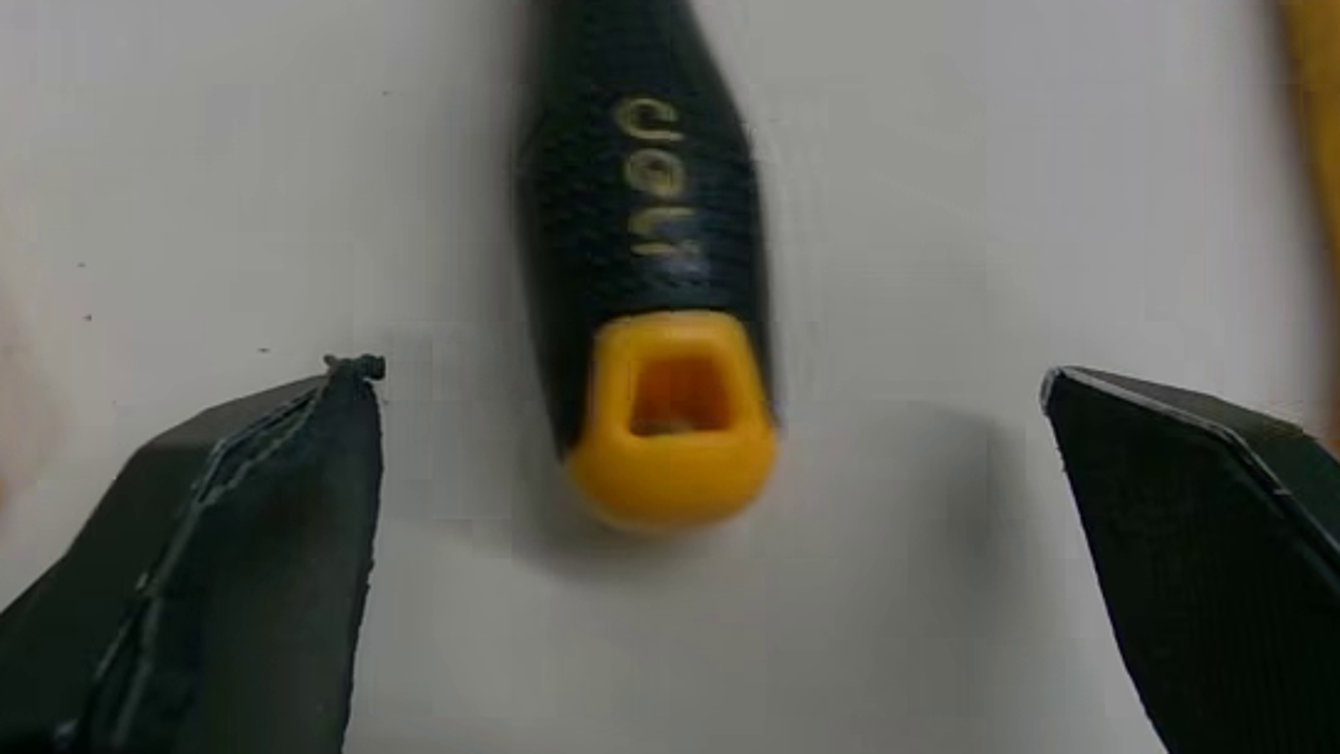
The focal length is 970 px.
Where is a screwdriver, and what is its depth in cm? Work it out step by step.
Pixel: (639, 211)
Edges: (517, 161), (743, 133)
Size in pixels = sqrt((743 - 517)^2 + (161 - 133)^2) = 228 px
Physical size: about 2.4 cm
Distance = focal length * physical size / size in pixels = 970 * 2.4 / 228 = 10.2 cm
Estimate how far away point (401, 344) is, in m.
0.101
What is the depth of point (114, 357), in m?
0.099
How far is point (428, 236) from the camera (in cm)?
10.5
